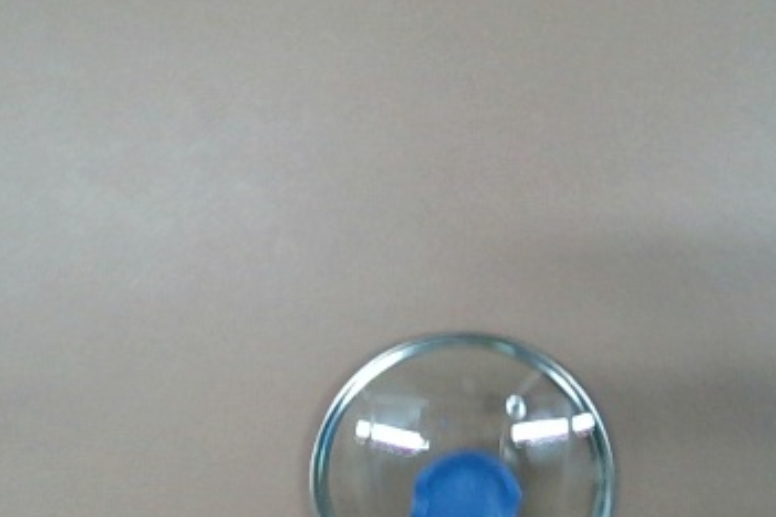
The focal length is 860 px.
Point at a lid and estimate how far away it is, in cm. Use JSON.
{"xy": [463, 482], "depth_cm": 43.9}
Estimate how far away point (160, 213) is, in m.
0.488
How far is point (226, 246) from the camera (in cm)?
48.8
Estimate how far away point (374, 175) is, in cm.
48.3
